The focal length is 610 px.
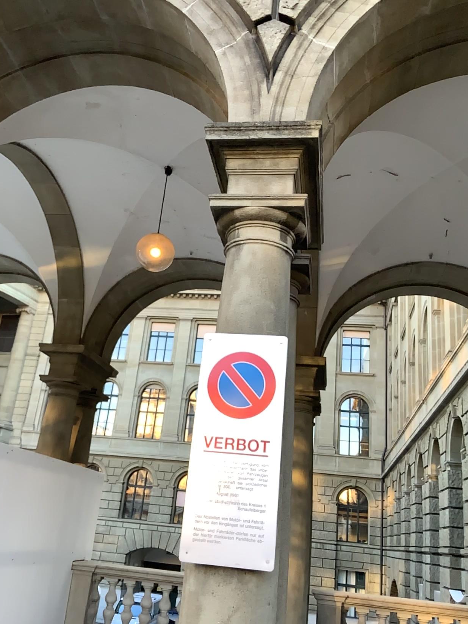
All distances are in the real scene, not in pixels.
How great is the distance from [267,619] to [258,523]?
0.74 metres

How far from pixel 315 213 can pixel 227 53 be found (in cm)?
106

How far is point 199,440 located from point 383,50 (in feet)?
9.44

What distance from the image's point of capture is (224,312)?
10.1ft

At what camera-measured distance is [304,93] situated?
336cm

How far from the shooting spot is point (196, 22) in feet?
12.0

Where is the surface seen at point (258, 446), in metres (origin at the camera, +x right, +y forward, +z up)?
(0.11, 2.66, -0.59)

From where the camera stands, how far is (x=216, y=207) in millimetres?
3183

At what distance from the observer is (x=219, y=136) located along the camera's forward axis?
128 inches

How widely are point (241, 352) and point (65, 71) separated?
3140 millimetres

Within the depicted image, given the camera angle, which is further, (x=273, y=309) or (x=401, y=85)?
(x=401, y=85)

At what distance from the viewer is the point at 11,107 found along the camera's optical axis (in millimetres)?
4865

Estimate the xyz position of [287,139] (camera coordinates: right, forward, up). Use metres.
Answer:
(0.28, 3.20, 0.91)

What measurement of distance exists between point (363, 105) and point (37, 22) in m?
2.39

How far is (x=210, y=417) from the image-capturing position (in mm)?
2740

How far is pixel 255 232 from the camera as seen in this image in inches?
122

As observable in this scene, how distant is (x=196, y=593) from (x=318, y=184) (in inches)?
93.3

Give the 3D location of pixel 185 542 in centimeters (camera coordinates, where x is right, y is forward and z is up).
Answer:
(-21, 257, -98)

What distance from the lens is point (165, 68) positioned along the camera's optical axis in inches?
176
